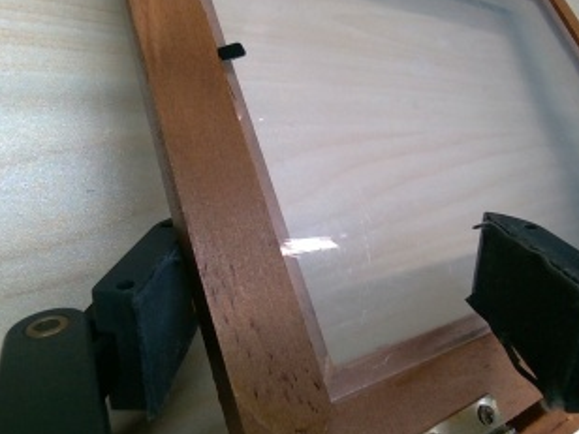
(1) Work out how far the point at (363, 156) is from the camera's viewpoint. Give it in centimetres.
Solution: 15.8 cm
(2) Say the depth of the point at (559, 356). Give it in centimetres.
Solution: 6.9 cm
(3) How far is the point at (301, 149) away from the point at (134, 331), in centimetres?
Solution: 9.4 cm
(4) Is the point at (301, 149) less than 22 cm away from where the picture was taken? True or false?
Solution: True
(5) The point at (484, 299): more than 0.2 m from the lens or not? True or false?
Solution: False
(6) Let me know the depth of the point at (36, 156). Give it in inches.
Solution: 4.1 in
